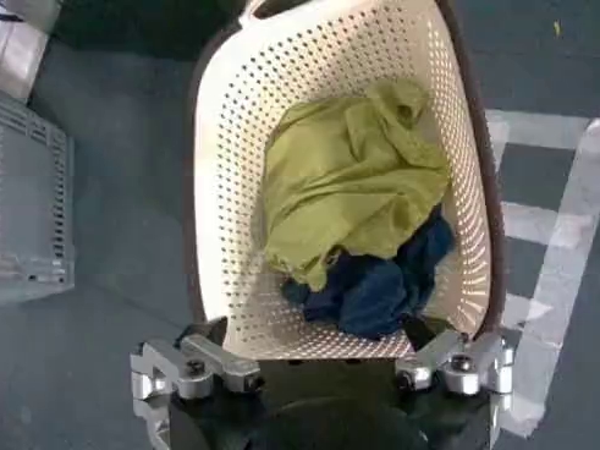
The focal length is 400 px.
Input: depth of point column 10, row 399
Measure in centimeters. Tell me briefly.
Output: Around 76.7 cm.
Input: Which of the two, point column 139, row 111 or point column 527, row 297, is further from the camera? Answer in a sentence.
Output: Point column 139, row 111, it's more distant.
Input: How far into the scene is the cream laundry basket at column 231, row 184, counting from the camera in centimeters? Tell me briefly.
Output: About 49.0 cm from the camera.
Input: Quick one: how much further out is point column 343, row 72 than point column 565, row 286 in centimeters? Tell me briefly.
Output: Something like 6.7 cm.
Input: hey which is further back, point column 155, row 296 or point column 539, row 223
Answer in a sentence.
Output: The farther one is point column 155, row 296.
